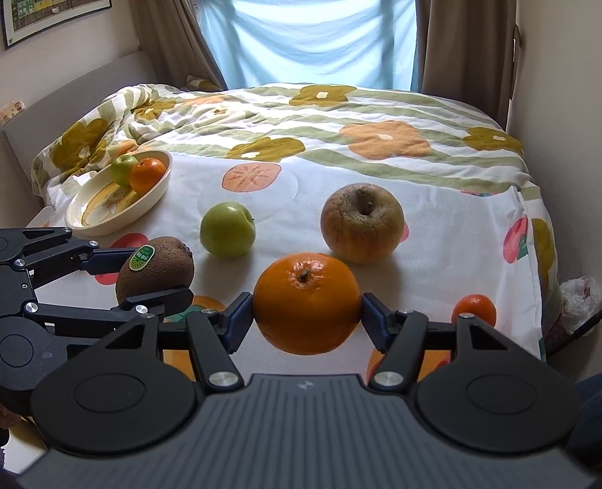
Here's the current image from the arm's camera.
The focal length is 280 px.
The orange located at x=307, y=302 lies at roughly 11.8 centimeters from the camera.
When the surface at x=464, y=163 and the surface at x=323, y=313 are compared by camera distance, the farther is the surface at x=464, y=163.
Measured from the camera, the surface at x=538, y=218 is 45.9 centimeters away.
In camera coordinates, the surface at x=205, y=203 has a depth of 34.7 centimeters.
